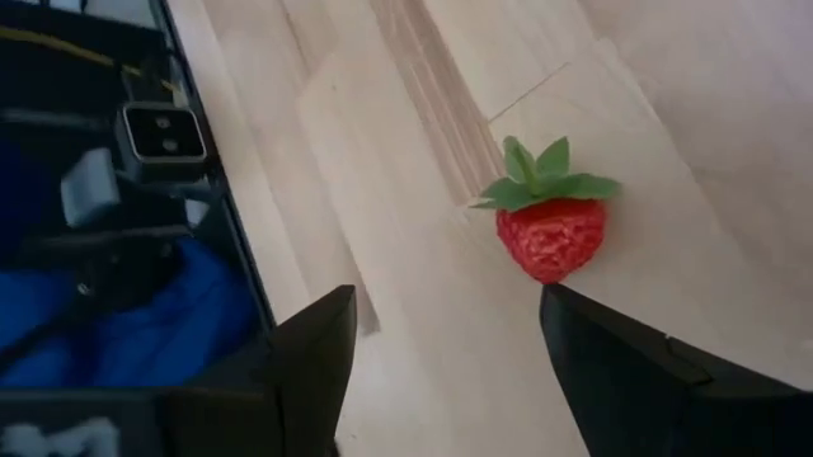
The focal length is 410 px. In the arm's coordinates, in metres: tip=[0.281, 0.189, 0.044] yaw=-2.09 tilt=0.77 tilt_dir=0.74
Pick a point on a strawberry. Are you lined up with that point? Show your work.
Strawberry: pixel (549, 231)
Going straight down, the gripper lands at: (530, 269)
Gap right in the picture ≈ 0.018 m
Gap up in the picture ≈ 0.017 m
Picture right, in the arm's axes = (cos(yaw), sin(yaw)) = (cos(-2.09), sin(-2.09)) = (-0.496, -0.868)
Picture up, in the arm's axes = (-sin(yaw), cos(yaw)) = (0.868, -0.496)
Move = gap right · picture right + gap up · picture up = 0.018 · (-0.496, -0.868) + 0.017 · (0.868, -0.496) = (0.006, -0.024) m
New position = tip + move = (0.281, 0.189) + (0.006, -0.024) = (0.287, 0.165) m
Length of the move = √(0.006² + (-0.024)²) = 0.025 m
Lined up (within 0.02 m)? 0.025 ≥ 0.02, so no
